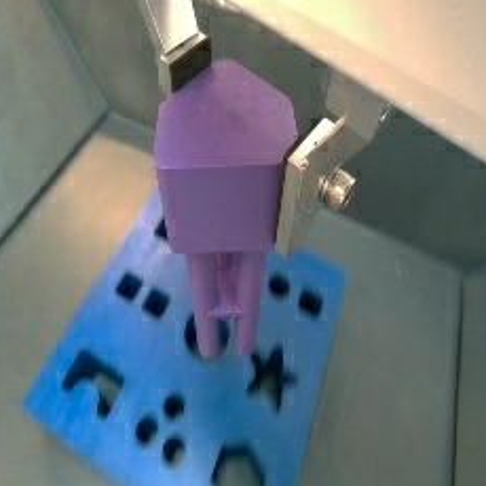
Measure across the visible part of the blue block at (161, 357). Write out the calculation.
Physical size ≈ 22.9 cm
Opposite edges: (72, 322), (312, 417)
Size in pixels = √((312 - 72)² + (417 - 322)²) = 258 px
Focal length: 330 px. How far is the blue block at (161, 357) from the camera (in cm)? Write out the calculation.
Depth = focal length · physical size / size in pixels = 330 · 22.9 / 258 = 29.3 cm
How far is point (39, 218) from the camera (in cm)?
43.4
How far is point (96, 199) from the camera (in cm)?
44.8
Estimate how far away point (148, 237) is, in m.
0.36
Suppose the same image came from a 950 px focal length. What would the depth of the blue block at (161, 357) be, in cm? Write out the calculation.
Depth = focal length · physical size / size in pixels = 950 · 22.9 / 258 = 84.3 cm
